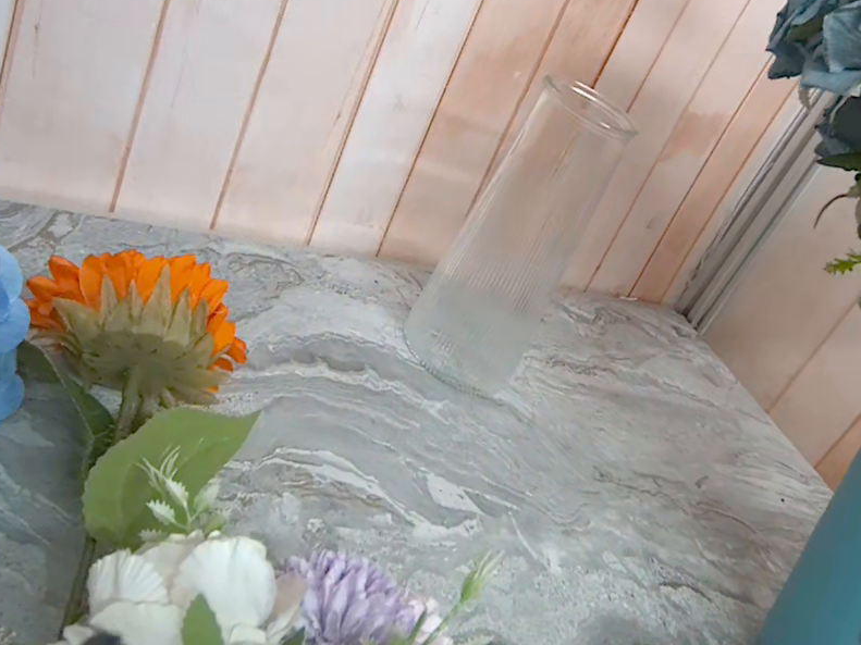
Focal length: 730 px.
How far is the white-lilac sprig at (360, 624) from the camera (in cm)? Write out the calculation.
Actual size ≈ 4.1 cm
Opposite edges: (304, 633), (424, 614)
Size in pixels = √((424 - 304)² + (633 - 614)²) = 121 px
Depth = focal length × actual size / size in pixels = 730 × 4.1 / 121 = 24.7 cm
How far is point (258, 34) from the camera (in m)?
0.50
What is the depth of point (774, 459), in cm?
65.2
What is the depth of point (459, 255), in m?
0.50
